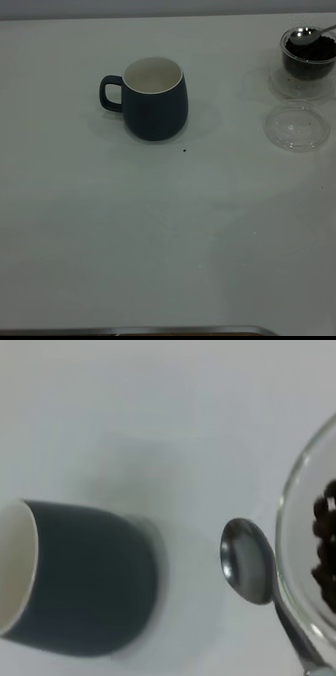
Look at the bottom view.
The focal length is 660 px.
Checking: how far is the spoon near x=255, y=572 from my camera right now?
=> 20.0 centimeters.
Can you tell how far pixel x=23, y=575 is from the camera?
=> 36.3 centimeters.
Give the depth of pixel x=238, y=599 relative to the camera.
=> 35.4 centimeters.
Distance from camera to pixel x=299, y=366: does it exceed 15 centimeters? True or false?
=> True.
